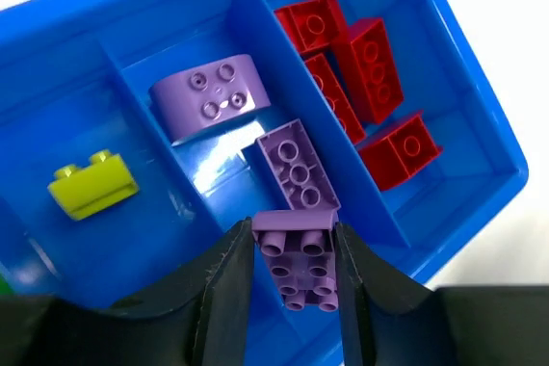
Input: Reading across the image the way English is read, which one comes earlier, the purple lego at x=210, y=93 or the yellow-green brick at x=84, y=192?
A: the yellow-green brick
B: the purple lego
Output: A
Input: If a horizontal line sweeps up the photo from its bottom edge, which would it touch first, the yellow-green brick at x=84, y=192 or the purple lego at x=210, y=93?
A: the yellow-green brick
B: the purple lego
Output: A
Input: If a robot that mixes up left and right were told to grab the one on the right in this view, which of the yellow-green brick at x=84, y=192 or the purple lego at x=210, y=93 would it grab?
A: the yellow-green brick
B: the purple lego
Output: A
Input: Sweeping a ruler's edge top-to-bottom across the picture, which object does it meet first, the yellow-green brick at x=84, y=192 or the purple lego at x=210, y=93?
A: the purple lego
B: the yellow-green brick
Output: A
